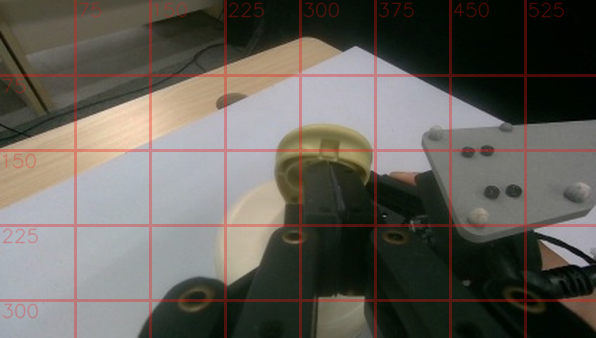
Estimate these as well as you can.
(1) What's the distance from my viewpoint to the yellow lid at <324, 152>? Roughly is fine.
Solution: About 12 cm.
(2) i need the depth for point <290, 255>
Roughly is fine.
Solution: About 7 cm.
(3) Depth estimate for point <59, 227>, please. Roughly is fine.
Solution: About 24 cm.
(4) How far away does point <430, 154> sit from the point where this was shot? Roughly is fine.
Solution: About 12 cm.
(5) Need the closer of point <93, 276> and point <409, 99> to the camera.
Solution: Point <93, 276>.
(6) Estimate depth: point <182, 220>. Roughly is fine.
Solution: About 26 cm.
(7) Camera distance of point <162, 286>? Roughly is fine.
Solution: About 22 cm.
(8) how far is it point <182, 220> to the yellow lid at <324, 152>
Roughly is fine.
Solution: About 18 cm.
